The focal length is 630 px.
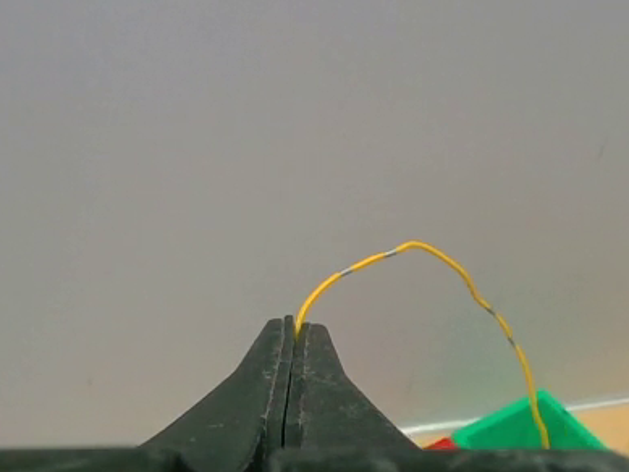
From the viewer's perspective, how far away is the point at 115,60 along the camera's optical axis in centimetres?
40.4

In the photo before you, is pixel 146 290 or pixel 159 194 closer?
pixel 159 194

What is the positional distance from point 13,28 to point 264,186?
19.1cm

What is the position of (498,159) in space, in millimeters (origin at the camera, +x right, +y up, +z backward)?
(146, 61, -501)

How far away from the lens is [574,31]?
0.450 metres

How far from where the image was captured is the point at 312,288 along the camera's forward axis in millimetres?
543

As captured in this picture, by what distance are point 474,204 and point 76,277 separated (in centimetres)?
32.4

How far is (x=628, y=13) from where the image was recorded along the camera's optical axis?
17.67 inches

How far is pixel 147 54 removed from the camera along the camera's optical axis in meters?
0.404

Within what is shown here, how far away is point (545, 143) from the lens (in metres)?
0.500

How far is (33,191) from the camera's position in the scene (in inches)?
17.54

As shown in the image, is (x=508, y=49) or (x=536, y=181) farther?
(x=536, y=181)

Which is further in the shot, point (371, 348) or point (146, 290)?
point (371, 348)

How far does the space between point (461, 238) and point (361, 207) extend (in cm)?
10.0

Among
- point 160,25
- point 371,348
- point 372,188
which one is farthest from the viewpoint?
point 371,348

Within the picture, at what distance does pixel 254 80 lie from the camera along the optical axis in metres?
0.428

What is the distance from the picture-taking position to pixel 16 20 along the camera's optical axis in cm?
37.9

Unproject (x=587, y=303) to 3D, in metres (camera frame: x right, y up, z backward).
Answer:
(0.270, -0.066, -0.617)

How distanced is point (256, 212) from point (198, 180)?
0.171 ft

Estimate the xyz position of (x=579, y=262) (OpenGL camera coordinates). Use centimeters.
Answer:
(24.7, -2.5, -58.4)

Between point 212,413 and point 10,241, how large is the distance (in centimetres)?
42.8

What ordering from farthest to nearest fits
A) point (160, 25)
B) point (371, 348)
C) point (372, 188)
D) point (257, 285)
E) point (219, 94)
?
point (371, 348) > point (257, 285) > point (372, 188) > point (219, 94) > point (160, 25)

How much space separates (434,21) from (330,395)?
0.379m
